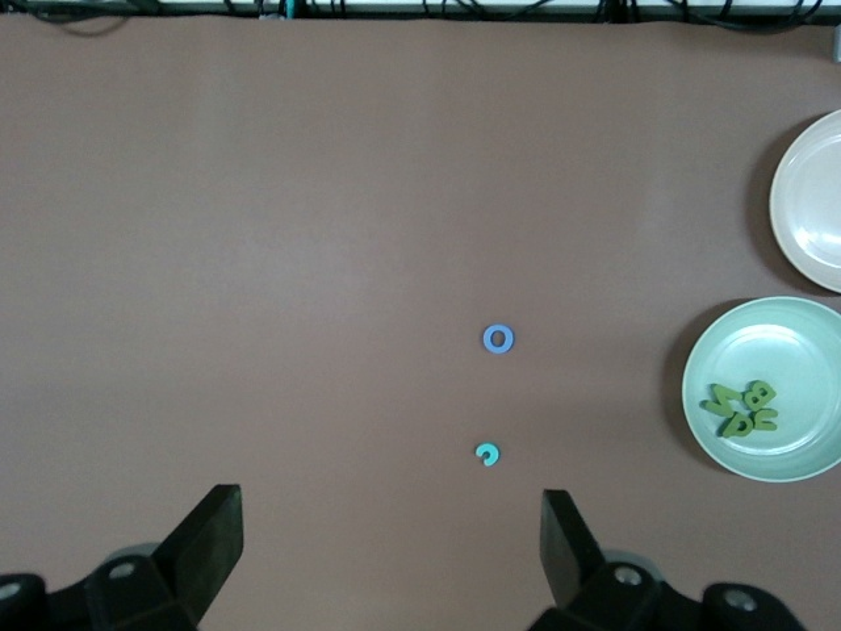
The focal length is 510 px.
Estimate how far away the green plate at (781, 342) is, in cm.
54.9
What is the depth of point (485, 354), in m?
0.58
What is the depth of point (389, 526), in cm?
59.0
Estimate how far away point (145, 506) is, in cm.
60.8
